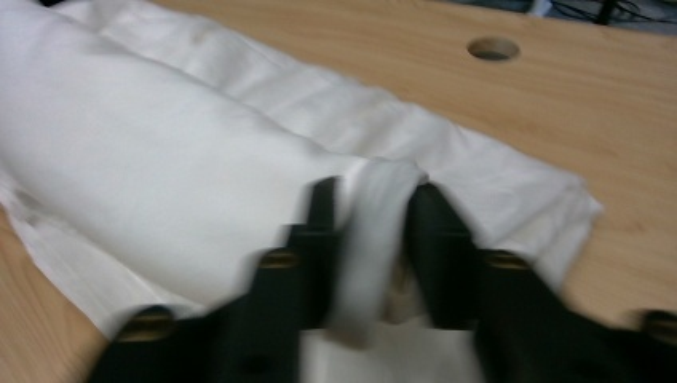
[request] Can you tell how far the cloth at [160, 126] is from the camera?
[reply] 17.0 cm
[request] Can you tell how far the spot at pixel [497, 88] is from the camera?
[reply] 30.1 cm
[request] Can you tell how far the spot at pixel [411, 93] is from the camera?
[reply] 30.8 cm
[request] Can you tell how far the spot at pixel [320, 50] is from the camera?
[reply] 37.5 cm
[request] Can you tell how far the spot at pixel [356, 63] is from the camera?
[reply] 35.0 cm
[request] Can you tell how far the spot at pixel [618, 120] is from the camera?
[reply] 26.1 cm
